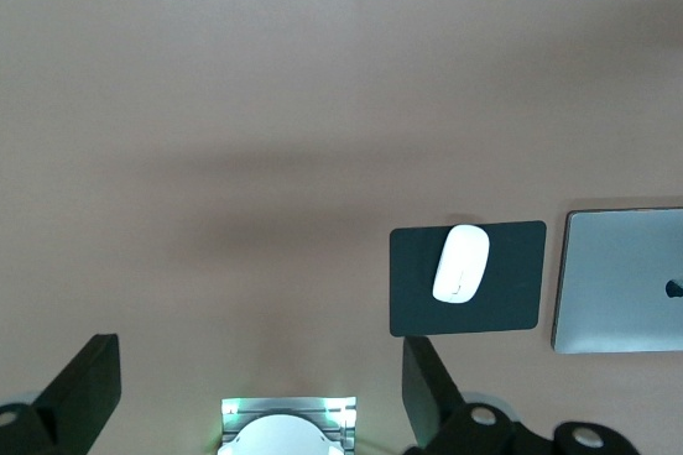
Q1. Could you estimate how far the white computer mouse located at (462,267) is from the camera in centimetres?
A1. Roughly 62.8 cm

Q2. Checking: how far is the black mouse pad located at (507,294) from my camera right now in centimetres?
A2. Roughly 65.4 cm

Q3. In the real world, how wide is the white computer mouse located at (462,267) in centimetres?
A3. Roughly 6.0 cm

